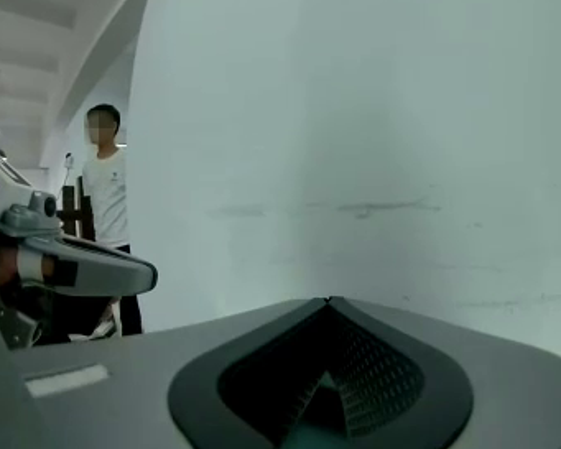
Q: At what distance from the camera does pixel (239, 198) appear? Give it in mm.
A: 557 mm
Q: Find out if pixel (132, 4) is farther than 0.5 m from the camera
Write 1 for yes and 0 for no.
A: 1
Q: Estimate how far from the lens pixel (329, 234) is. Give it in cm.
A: 42.6 cm
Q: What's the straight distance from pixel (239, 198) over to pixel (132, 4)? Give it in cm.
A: 143.9 cm
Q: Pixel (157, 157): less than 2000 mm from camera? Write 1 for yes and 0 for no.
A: 1
